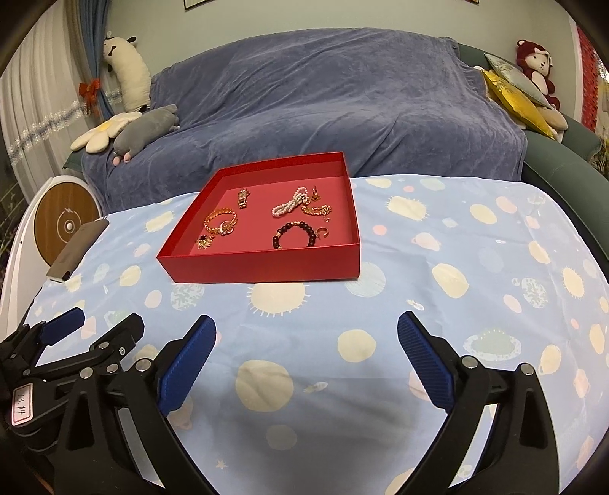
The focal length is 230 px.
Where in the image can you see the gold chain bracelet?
[221,223]

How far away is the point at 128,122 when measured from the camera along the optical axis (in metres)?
0.883

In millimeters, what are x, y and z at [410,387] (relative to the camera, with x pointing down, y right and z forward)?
(117, 89, 157)

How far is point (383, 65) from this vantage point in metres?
0.915

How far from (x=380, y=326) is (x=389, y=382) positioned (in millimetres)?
57

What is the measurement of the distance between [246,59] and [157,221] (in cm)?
116.9

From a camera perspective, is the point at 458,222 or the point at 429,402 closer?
the point at 429,402

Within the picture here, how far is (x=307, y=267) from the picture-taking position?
237mm

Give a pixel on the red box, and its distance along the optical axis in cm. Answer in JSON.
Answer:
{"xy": [263, 265], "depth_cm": 23.9}

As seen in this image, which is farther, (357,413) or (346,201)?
(346,201)

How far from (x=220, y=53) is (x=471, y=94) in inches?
58.13

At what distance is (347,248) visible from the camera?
0.215 m

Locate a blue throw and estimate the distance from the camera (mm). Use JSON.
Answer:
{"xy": [324, 95], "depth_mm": 949}

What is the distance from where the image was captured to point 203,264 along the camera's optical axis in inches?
9.65

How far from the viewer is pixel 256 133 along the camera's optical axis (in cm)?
77.8

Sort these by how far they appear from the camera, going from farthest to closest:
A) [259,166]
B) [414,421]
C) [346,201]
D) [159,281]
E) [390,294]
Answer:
[259,166] → [346,201] → [159,281] → [390,294] → [414,421]

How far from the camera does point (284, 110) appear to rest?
903 mm

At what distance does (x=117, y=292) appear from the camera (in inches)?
10.75

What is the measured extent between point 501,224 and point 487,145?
69.5 cm

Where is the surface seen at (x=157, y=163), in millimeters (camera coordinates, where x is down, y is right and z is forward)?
(-366, -646, 830)
